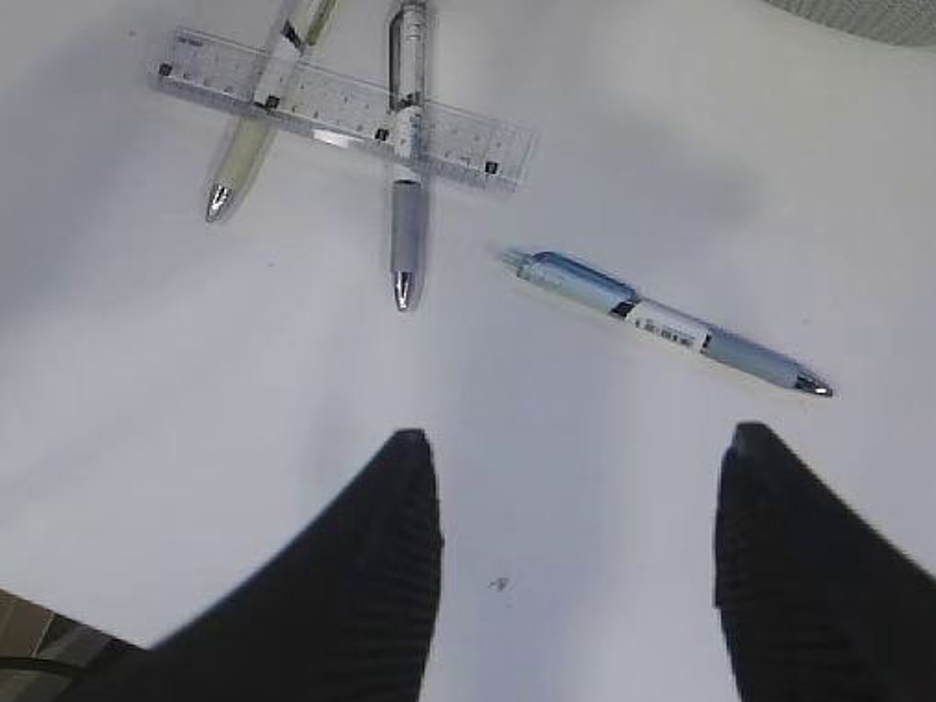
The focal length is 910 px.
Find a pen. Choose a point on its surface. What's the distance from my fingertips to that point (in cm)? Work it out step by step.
Where the fingertips would meet: at (571, 451), depth: about 12.1 cm
Pen: at (549, 269), depth: about 37.9 cm
Ahead = object depth - fingertip depth = 37.9 - 12.1 = 25.8 cm
Right of the fingertips: about -1.2 cm
Down from the fingertips: about -2.2 cm
Straight-line distance = sqrt(ahead^2 + right^2 + down^2) = sqrt(25.8^2 + (-1.2)^2 + (-2.2)^2) = 25.9 cm
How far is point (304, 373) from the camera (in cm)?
38.2
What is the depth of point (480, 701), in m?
0.356
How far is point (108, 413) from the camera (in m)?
0.381
